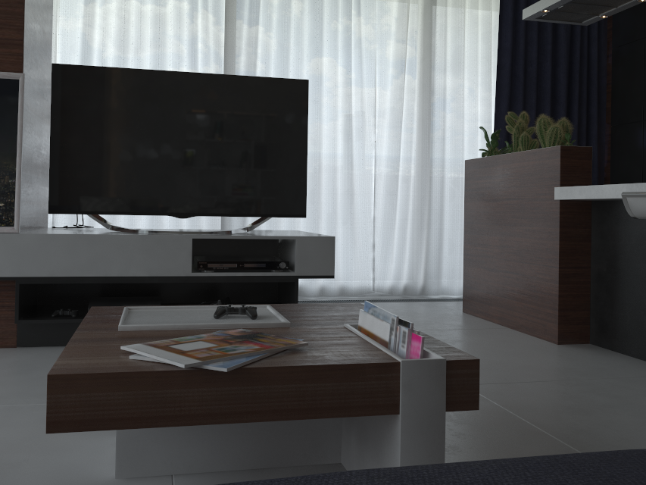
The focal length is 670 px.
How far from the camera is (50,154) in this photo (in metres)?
3.08

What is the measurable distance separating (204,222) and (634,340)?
2779mm

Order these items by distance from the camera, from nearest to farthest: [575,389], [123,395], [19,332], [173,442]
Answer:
1. [123,395]
2. [173,442]
3. [575,389]
4. [19,332]

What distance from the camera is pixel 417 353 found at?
1374mm

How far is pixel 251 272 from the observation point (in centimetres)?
314

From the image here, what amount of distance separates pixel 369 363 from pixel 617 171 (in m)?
4.47

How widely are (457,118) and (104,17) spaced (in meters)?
2.60

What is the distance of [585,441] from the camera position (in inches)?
75.0

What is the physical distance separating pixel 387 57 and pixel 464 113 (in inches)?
29.0

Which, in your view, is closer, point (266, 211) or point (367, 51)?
point (266, 211)

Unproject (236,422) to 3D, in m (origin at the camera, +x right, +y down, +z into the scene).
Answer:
(-0.16, 0.32, 1.23)

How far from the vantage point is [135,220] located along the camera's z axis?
14.7ft

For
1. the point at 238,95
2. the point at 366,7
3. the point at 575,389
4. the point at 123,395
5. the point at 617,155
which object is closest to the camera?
the point at 123,395

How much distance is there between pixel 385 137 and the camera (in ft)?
16.1

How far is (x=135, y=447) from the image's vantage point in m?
1.58

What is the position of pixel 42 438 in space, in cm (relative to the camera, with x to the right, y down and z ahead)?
(-76, 53, 183)

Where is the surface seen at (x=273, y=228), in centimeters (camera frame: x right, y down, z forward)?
(-34, -10, 467)

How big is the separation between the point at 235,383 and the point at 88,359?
0.29 m

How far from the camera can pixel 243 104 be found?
3.28 m

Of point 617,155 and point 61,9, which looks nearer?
point 61,9

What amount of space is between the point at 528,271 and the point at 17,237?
98.0 inches

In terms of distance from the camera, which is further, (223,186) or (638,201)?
(223,186)

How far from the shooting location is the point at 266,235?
10.5 ft
